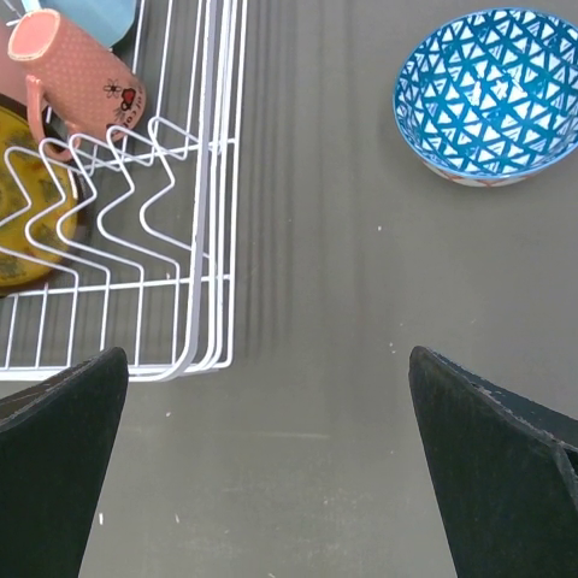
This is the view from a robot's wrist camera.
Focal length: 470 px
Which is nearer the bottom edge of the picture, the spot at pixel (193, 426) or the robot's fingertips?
the spot at pixel (193, 426)
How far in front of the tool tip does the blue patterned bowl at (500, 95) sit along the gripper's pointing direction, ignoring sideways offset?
around 23.1 centimeters
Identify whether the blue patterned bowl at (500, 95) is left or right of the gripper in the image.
right
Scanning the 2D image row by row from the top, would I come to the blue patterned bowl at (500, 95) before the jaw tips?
yes
